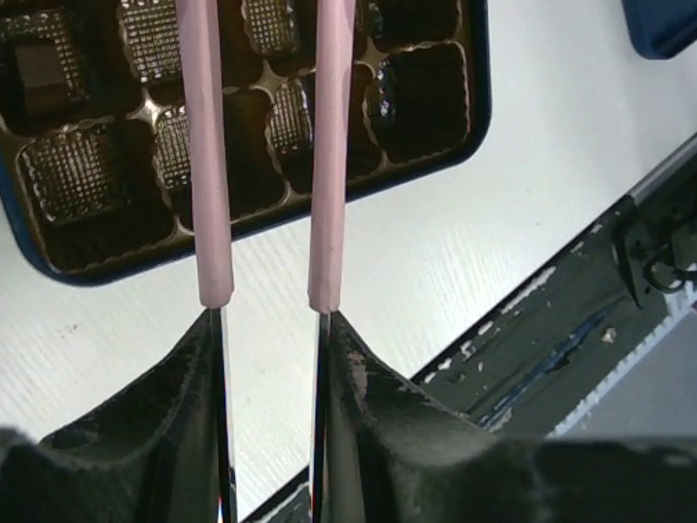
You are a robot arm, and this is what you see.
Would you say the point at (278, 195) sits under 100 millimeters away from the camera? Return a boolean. false
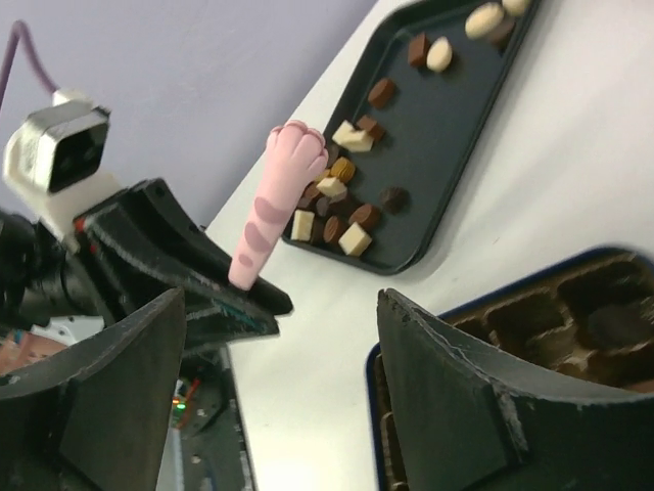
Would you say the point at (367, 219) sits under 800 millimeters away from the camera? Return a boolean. true
